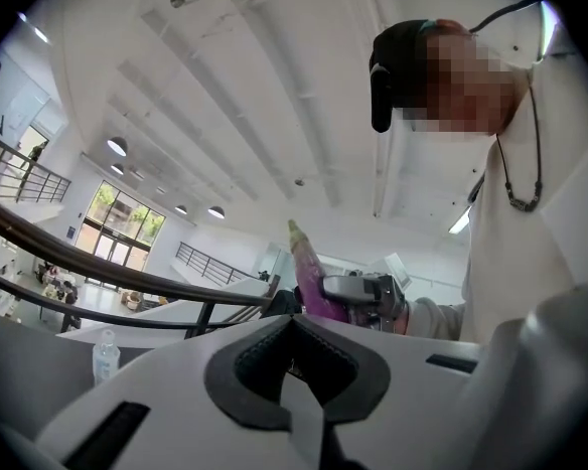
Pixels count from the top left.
Depth reading at the spot at pixel (221, 142)?
A) 6.58 m
B) 3.30 m
Answer: B
How far does the spot at pixel (326, 237) lie from the point of view of this shot?
A) 7.75 m
B) 4.06 m
C) 2.13 m
D) 14.78 m
Answer: B
Which has the larger distance to the camera, the spot at pixel (179, 222) or the spot at pixel (163, 160)?
A) the spot at pixel (163, 160)
B) the spot at pixel (179, 222)
Answer: B
The spot at pixel (364, 225) and the spot at pixel (168, 311): which one is nearer to the camera?
A) the spot at pixel (364, 225)
B) the spot at pixel (168, 311)
Answer: B
For the log: distance between the spot at pixel (363, 248) and the spot at pixel (168, 311)?
A) 2.13 m
B) 1.13 m
C) 4.02 m
D) 0.60 m
Answer: C
